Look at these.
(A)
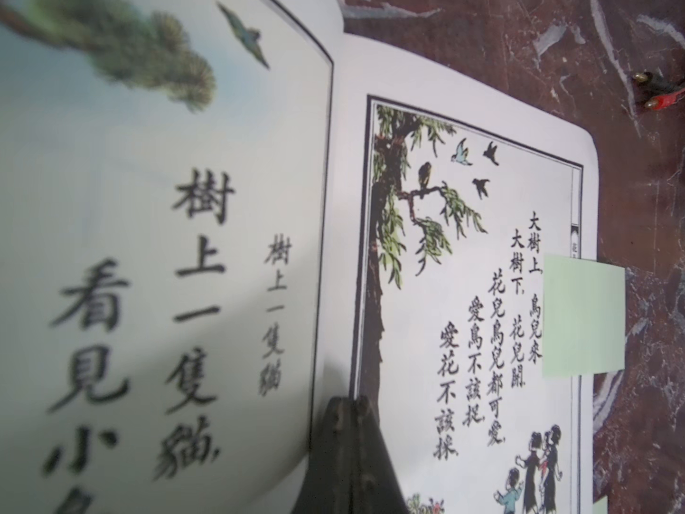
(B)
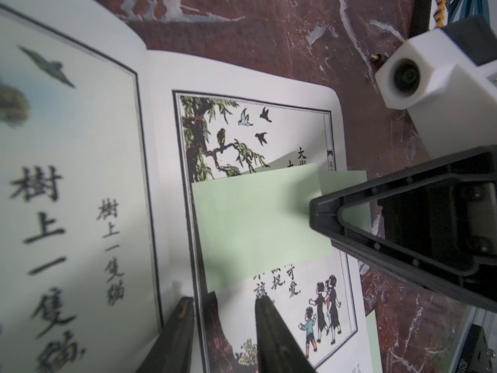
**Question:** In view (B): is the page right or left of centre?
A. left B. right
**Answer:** A

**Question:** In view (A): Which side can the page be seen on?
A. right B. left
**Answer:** A

